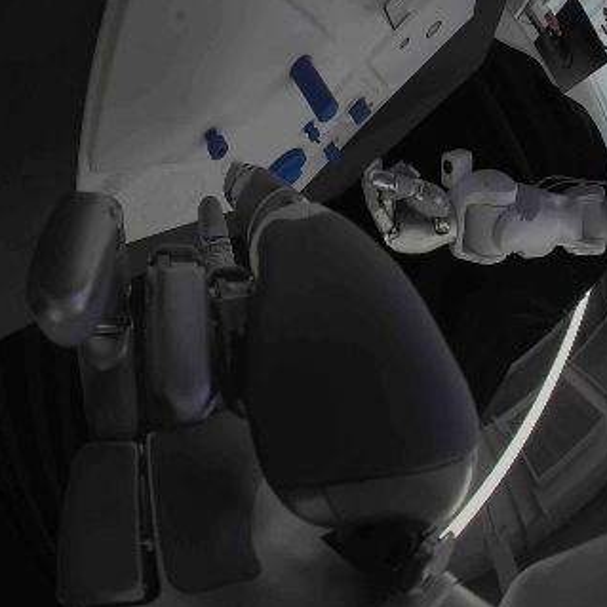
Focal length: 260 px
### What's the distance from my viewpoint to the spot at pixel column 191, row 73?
9.5cm.

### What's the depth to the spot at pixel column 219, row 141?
14.2cm.

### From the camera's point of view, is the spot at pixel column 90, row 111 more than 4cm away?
Yes.

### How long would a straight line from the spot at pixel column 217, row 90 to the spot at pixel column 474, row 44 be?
53.0cm.

